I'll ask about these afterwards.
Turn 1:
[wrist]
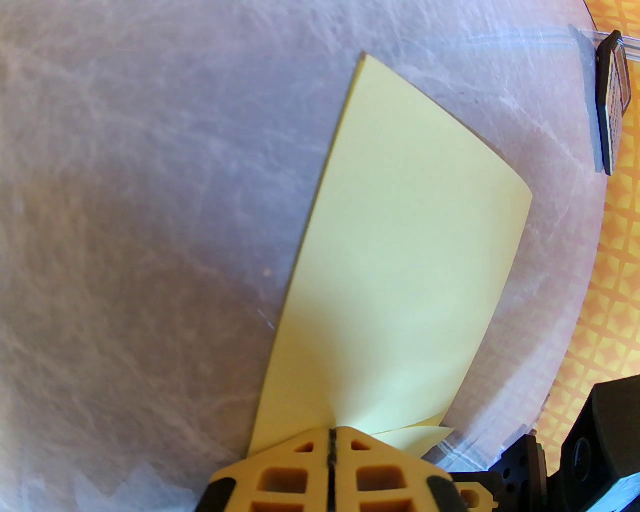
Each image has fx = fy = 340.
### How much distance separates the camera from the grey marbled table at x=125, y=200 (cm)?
4.5 centimetres

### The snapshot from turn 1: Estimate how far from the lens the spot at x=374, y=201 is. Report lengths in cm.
7.4 centimetres

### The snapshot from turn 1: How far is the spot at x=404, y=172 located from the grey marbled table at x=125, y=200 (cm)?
6.1 centimetres

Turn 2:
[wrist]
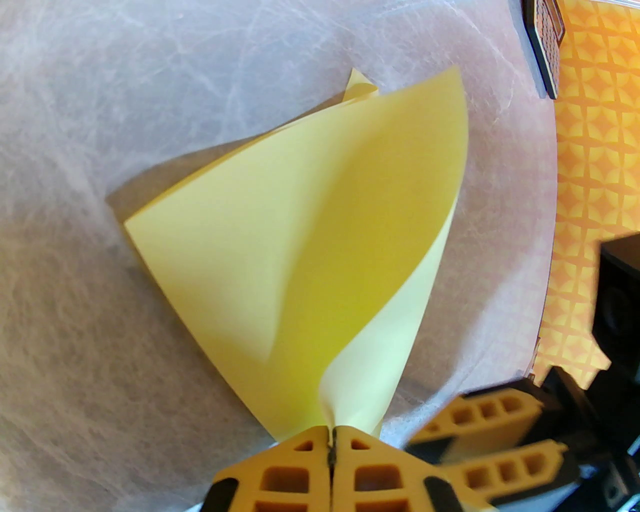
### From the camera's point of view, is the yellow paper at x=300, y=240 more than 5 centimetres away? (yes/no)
yes

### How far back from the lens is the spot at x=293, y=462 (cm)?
6.9 centimetres

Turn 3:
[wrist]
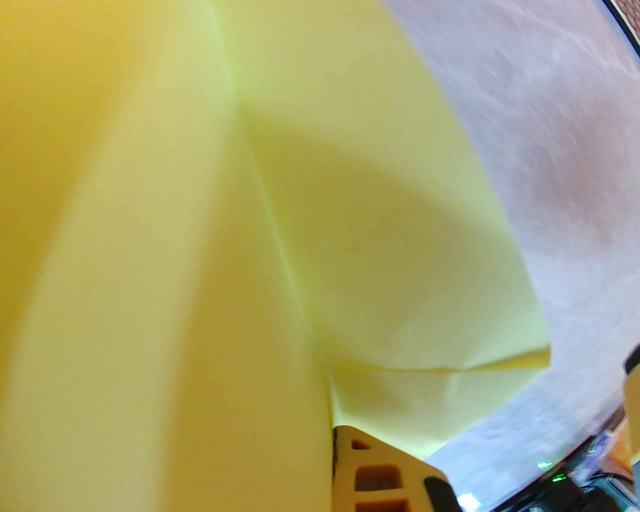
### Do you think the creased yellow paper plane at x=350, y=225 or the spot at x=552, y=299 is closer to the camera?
the creased yellow paper plane at x=350, y=225

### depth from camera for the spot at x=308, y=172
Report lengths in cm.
13.5 centimetres

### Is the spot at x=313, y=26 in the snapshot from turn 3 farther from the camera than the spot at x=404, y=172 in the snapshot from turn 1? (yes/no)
yes

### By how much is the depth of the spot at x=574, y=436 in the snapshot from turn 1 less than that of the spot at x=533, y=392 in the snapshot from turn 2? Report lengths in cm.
3.7 centimetres

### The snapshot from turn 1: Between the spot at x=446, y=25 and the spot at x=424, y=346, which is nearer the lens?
the spot at x=446, y=25

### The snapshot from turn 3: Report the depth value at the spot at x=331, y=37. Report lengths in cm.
11.7 centimetres

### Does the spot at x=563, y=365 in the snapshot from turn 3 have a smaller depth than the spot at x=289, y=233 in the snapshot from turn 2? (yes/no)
no

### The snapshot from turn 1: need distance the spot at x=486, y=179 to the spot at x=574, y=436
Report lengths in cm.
10.6 centimetres

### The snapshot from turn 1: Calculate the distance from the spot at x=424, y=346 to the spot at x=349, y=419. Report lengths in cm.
3.5 centimetres

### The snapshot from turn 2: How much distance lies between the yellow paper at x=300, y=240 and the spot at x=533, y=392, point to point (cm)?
12.8 centimetres

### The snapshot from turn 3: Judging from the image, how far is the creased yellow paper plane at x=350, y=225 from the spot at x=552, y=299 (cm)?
14.9 centimetres

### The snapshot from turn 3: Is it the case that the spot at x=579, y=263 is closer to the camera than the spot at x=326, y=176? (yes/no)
no

